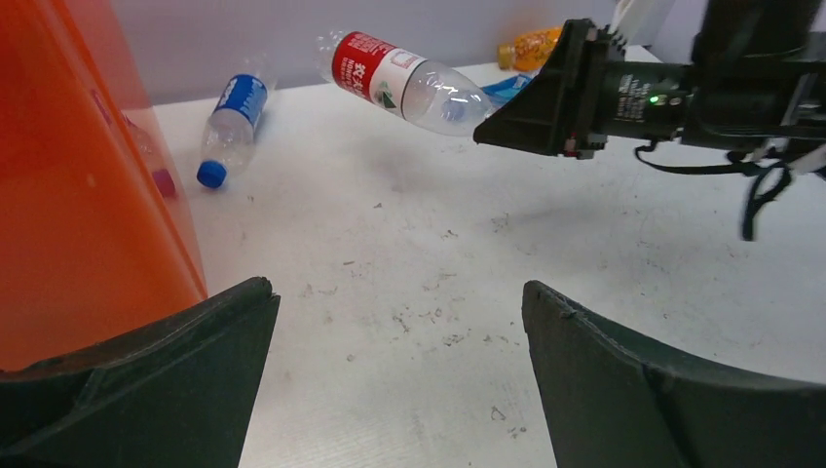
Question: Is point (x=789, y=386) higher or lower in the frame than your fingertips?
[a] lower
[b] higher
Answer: a

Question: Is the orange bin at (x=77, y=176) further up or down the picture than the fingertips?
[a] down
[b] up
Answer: b

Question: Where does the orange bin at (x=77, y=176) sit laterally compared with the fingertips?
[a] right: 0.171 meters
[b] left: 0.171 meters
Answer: b

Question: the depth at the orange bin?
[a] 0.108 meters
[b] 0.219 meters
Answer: b

